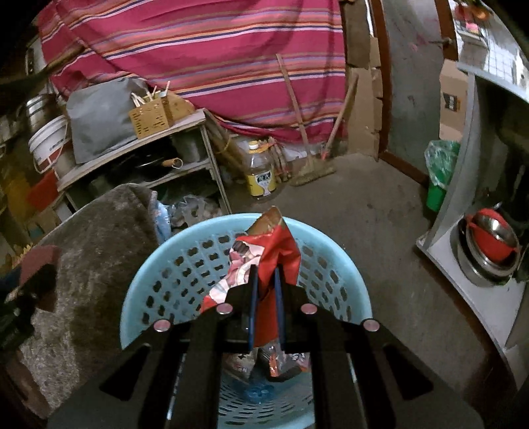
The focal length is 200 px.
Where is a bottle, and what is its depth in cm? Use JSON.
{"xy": [260, 178], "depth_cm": 105.8}
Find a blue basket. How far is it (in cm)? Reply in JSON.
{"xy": [169, 286], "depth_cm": 24.0}
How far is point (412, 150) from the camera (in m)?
1.05
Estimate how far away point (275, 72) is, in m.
0.98
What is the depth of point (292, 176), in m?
1.27
